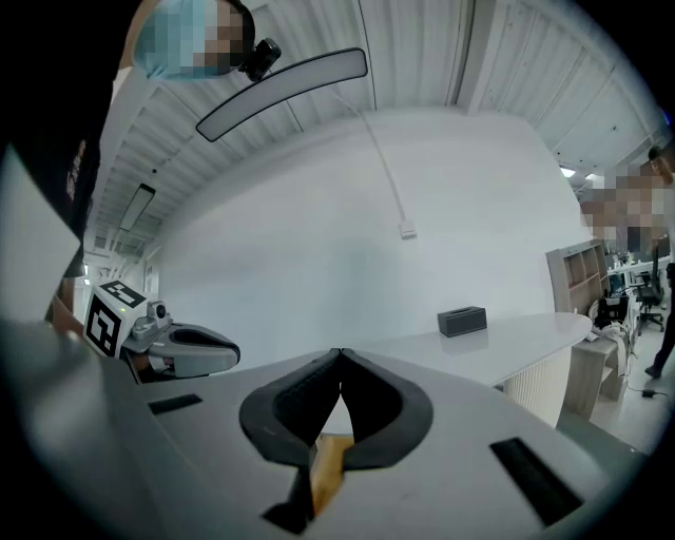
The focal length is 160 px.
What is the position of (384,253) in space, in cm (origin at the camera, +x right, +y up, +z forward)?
(25.1, 8.9, 87.5)

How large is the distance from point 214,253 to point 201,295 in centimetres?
41.0

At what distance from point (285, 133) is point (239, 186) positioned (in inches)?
26.83

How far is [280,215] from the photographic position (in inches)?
42.90

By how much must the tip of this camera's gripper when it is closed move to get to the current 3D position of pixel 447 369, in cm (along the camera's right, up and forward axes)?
(32.5, -24.3, 26.4)

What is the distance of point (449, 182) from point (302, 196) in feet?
3.33

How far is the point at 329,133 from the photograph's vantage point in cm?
113.6

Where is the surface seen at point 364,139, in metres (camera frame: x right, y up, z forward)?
(0.193, 1.022, 1.043)

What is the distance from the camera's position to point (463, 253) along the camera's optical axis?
77.0 cm

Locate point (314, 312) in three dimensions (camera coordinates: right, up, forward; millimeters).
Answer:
(-148, -256, 915)

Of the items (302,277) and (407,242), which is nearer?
(407,242)

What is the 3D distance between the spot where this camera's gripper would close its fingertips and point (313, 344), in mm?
886

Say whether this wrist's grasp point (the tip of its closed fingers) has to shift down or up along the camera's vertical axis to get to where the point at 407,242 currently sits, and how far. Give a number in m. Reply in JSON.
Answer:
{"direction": "up", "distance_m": 0.208}

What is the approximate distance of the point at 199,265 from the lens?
1.25m

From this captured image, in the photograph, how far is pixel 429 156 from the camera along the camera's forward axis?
903 mm

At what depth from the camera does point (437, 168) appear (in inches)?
34.57

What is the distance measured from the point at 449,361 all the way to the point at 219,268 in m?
1.59

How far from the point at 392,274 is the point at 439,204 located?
53.5 cm

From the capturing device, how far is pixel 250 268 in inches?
42.48

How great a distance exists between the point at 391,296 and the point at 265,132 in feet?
5.89

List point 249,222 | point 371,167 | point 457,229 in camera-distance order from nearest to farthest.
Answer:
point 457,229, point 371,167, point 249,222

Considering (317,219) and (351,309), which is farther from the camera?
(317,219)

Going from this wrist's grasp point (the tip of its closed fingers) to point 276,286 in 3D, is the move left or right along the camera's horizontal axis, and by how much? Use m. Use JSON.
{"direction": "left", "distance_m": 0.407}

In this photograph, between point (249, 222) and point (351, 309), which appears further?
point (249, 222)

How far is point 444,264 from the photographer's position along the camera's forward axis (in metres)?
0.79

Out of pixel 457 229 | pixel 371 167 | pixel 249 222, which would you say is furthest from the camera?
pixel 249 222

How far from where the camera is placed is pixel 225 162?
134.0cm
